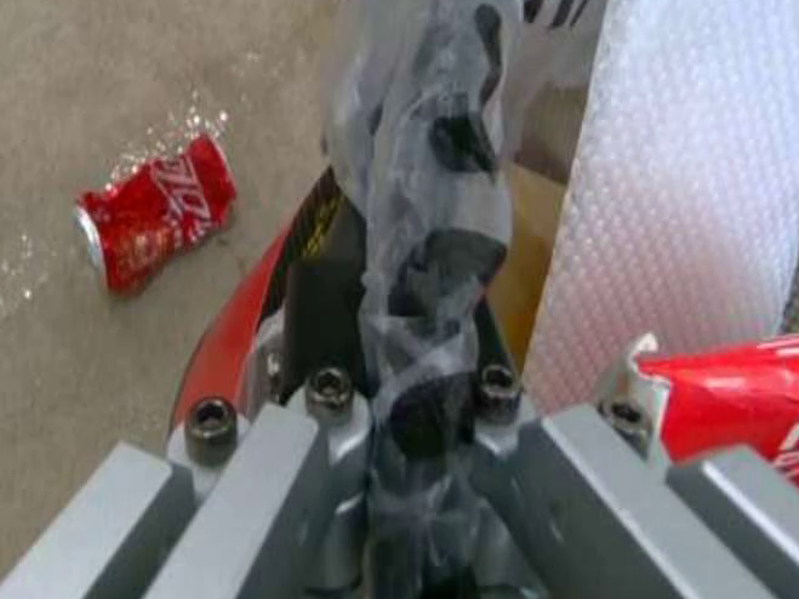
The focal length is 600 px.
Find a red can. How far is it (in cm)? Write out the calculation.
Location: (153, 211)
Edges: (91, 252), (231, 177)
Size in the image = √((231 - 91)² + (252 - 177)²) = 159 px
Real size ≈ 11.8 cm
Depth = focal length × real size / size in the image = 600 × 11.8 / 159 = 44.5 cm
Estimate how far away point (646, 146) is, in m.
0.13
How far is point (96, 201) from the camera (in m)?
0.45
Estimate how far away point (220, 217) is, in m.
0.50
